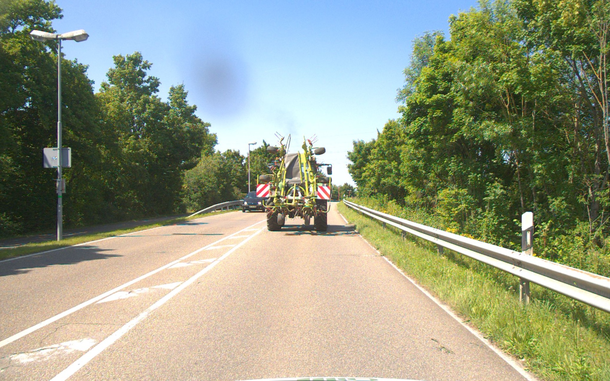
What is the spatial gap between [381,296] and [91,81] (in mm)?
21631

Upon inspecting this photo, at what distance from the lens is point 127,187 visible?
32.3 m

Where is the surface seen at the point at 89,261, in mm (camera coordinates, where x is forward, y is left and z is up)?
(10769, 4627, -1483)

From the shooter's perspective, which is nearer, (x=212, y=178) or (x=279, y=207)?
(x=279, y=207)

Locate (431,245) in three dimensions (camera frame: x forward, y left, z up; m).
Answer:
(12.08, -2.86, -1.31)

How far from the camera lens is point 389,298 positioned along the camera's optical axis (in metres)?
7.28

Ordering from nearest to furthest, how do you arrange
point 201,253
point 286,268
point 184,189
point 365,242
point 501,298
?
point 501,298, point 286,268, point 201,253, point 365,242, point 184,189

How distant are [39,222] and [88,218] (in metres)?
5.78

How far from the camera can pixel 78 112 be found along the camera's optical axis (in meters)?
22.5

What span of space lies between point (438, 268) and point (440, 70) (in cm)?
1438

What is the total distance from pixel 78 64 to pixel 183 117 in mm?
15095

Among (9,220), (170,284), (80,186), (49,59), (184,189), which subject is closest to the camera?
(170,284)

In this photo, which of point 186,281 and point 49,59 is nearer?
point 186,281

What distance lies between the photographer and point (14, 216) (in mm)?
22664

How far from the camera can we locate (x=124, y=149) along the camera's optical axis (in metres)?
32.2

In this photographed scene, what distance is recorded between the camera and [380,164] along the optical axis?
49.3m

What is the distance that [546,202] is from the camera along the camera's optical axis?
19167mm

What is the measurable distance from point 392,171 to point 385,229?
31998 mm

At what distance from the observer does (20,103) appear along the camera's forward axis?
1935 cm

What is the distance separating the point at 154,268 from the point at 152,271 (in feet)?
1.80

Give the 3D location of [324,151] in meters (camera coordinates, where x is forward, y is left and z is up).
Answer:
(18.05, -0.53, 1.21)

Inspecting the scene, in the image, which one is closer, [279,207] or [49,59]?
[279,207]

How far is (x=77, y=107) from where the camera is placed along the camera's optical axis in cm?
2328
